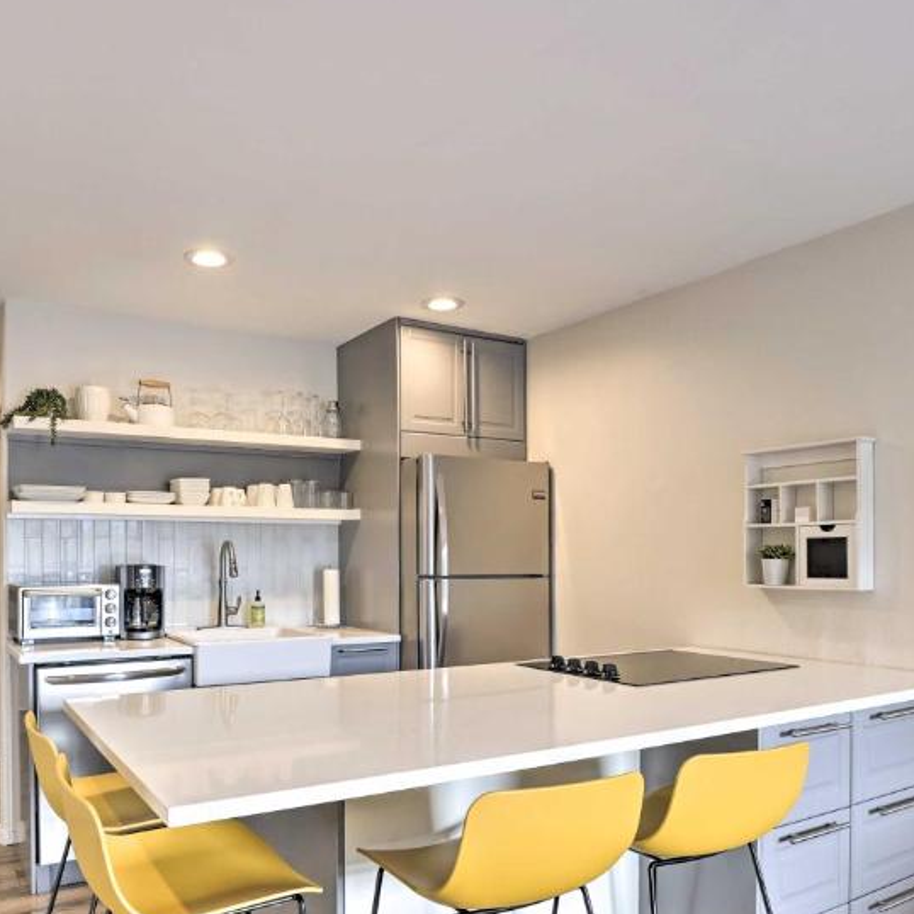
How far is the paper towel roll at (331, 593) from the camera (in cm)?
450.8
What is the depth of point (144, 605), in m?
4.008
